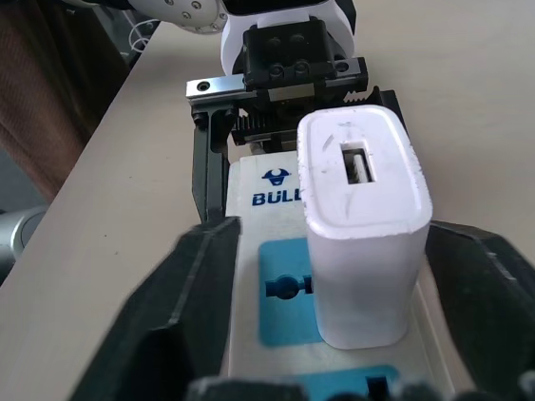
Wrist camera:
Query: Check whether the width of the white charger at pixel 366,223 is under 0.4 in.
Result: no
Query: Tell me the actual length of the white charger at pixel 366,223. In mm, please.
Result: approximately 63 mm
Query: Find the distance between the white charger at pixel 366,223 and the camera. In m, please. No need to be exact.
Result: approximately 0.08 m
